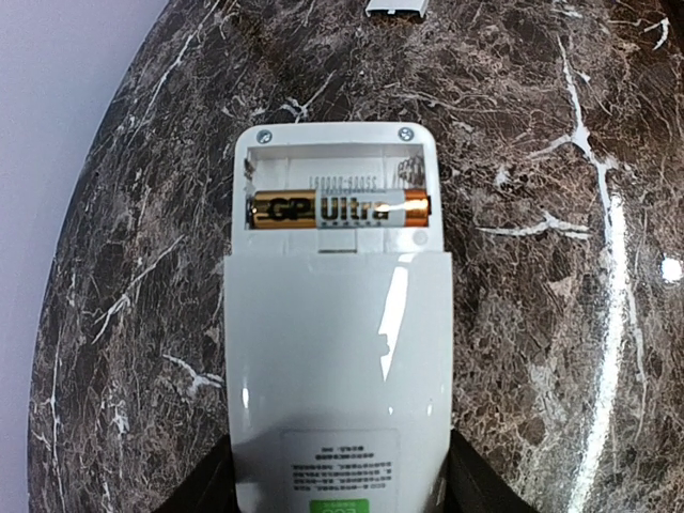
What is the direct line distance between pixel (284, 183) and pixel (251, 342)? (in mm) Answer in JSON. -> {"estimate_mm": 40}
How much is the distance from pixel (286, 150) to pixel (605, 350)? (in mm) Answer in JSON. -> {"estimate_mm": 200}
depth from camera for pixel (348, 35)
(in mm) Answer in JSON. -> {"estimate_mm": 299}
